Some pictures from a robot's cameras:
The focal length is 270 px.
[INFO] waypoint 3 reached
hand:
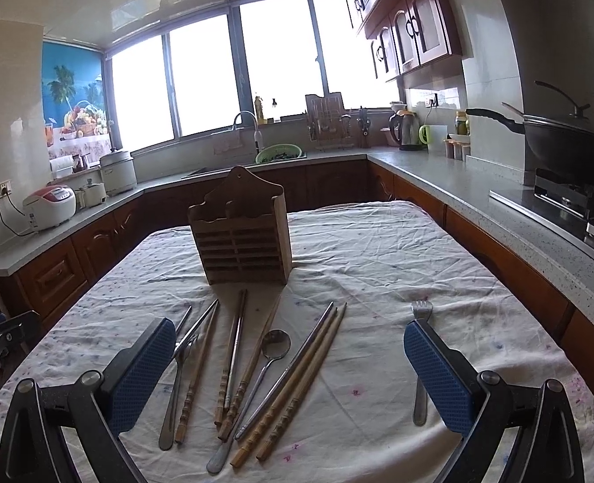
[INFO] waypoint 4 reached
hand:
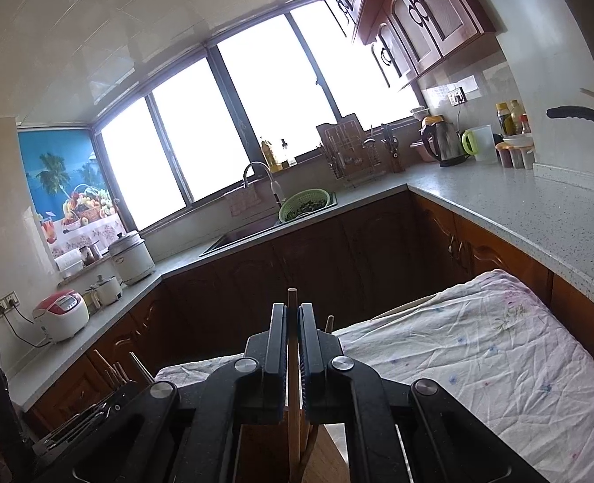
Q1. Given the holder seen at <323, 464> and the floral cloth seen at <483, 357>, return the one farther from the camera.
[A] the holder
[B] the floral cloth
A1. [B] the floral cloth

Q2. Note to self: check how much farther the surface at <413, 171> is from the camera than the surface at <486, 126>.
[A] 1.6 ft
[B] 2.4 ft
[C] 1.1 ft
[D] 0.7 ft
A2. [A] 1.6 ft

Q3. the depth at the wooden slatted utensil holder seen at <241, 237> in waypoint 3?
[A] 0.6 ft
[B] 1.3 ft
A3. [B] 1.3 ft

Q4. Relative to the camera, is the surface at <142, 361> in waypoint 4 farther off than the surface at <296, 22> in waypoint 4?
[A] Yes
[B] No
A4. [B] No

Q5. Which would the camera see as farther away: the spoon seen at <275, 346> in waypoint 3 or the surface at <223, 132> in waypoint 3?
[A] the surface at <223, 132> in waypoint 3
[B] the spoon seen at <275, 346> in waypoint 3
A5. [A] the surface at <223, 132> in waypoint 3

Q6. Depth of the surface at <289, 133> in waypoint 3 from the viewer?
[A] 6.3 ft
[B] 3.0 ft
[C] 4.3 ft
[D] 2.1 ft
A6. [A] 6.3 ft

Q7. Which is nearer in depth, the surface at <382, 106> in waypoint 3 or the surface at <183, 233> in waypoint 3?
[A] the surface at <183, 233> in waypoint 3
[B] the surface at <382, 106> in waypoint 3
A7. [A] the surface at <183, 233> in waypoint 3

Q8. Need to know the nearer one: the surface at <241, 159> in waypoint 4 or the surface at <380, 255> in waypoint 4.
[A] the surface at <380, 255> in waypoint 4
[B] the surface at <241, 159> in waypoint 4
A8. [A] the surface at <380, 255> in waypoint 4

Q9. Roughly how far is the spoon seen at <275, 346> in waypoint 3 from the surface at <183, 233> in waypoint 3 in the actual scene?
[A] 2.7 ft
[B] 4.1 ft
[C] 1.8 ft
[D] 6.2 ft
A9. [C] 1.8 ft

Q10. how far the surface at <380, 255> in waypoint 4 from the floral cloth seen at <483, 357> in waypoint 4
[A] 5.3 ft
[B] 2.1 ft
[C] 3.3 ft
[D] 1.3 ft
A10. [C] 3.3 ft

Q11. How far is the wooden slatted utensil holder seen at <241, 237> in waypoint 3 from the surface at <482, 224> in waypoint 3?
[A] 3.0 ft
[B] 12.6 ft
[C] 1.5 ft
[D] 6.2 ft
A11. [C] 1.5 ft

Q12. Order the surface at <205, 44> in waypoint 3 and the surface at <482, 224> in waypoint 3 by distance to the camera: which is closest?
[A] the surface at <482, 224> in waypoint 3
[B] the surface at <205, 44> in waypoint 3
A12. [A] the surface at <482, 224> in waypoint 3

